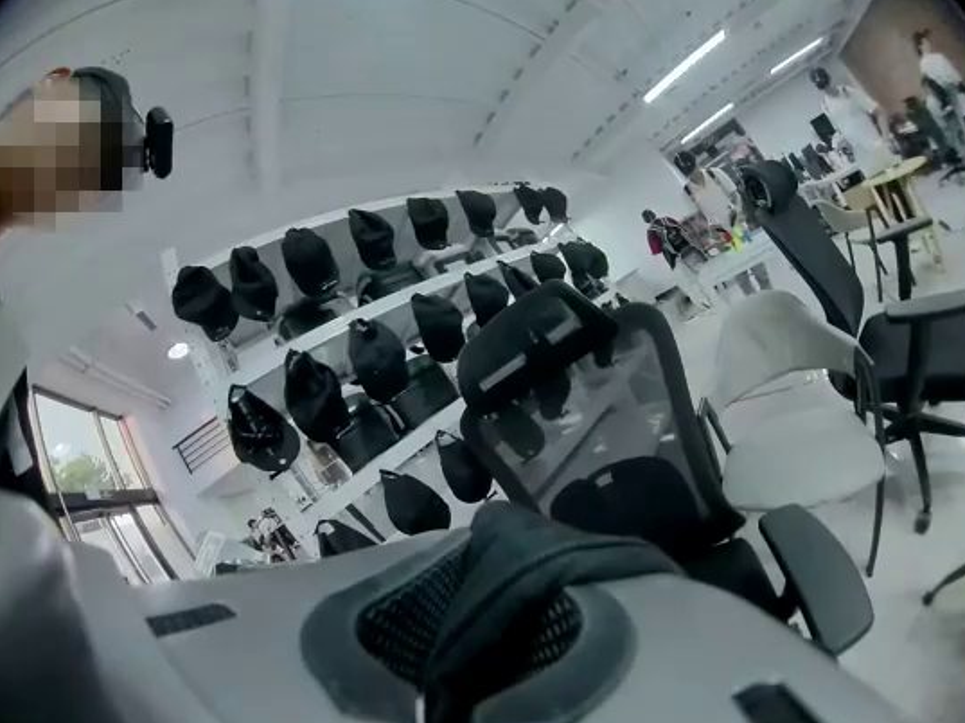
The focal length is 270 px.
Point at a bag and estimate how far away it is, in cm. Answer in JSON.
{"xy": [414, 508], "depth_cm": 64.5}
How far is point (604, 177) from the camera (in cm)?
367.5
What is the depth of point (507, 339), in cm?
57.7
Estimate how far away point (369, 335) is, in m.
0.751
